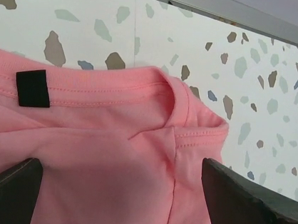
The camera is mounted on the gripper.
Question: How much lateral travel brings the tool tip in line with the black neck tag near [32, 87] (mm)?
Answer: It's 45 mm to the left.

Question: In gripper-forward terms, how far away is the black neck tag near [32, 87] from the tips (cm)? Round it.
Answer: Close to 3 cm.

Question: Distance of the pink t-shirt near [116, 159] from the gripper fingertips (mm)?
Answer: Looks like 18 mm.

